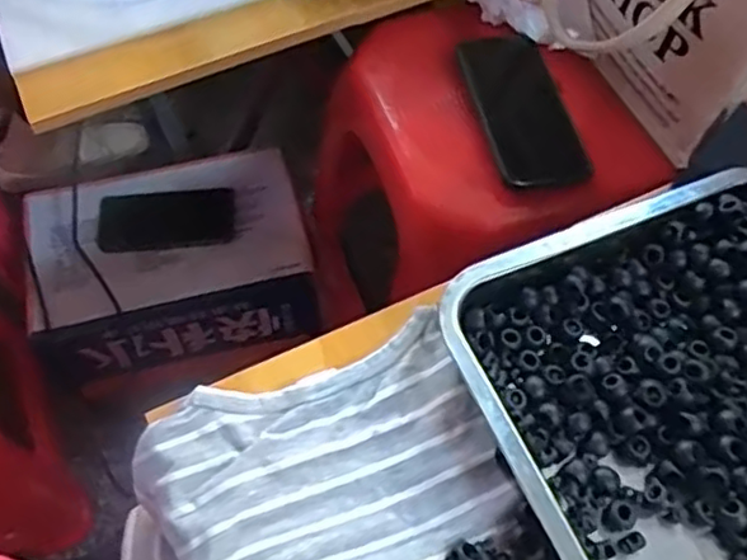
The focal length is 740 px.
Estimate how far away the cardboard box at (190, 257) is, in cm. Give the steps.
Endpoints: (27, 304), (311, 247)
Actual size ~ 36.1 cm
Size in the image = sqrt((311 - 27)**2 + (304 - 247)**2) = 290 px
Distance from the camera = focal length * actual size / size in the image = 740 * 36.1 / 290 = 92.1 cm
